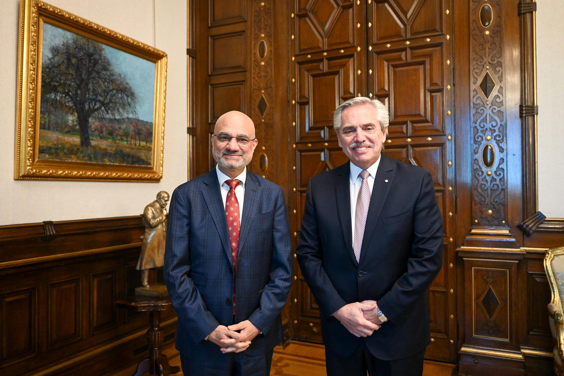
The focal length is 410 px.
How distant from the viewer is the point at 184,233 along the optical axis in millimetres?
1867

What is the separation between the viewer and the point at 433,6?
3598mm

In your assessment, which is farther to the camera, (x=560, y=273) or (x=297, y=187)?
(x=297, y=187)

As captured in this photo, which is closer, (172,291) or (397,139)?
(172,291)

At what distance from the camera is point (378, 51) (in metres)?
3.77

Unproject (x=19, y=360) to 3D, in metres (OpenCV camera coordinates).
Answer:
(-1.74, 1.14, 2.70)

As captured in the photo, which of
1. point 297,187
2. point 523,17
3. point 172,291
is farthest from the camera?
point 297,187

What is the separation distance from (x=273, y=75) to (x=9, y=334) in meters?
3.08

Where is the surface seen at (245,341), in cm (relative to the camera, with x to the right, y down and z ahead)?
(-16, 67, 179)

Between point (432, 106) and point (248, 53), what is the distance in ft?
6.39

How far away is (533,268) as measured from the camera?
325 centimetres

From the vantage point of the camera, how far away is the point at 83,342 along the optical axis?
3.15 metres

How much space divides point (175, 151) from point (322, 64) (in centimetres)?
172

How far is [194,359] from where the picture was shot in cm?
184

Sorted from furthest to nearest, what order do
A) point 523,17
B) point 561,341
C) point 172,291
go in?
point 523,17 > point 561,341 > point 172,291

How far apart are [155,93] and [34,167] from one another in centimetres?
138

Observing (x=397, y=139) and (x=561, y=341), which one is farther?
(x=397, y=139)

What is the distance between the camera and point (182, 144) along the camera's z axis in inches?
170

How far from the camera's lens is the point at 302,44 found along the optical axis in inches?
161

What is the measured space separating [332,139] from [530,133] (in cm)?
163

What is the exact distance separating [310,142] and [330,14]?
1.26 m

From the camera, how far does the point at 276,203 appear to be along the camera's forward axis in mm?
2022

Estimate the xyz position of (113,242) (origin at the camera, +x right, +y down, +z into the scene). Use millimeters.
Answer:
(-1395, 451, 3384)
